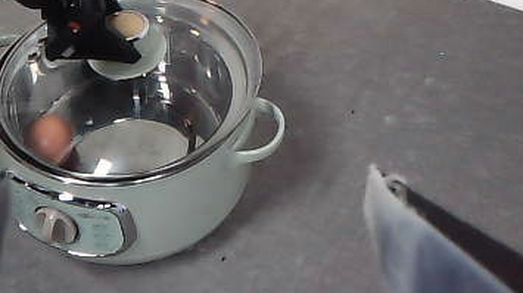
What offset, measured in the gripper's frame, separates the fingertips from the pot at 153,190?
[A] right: 4cm; up: 21cm; forward: 33cm [B] left: 4cm; down: 21cm; forward: 33cm [C] right: 4cm; down: 21cm; forward: 33cm [D] left: 4cm; up: 21cm; forward: 33cm
=> B
What is the two-direction offset between the gripper axis and the knob at 56,227?
[A] left: 11cm; down: 25cm [B] right: 11cm; down: 25cm [C] left: 11cm; up: 25cm [D] right: 11cm; up: 25cm
=> A
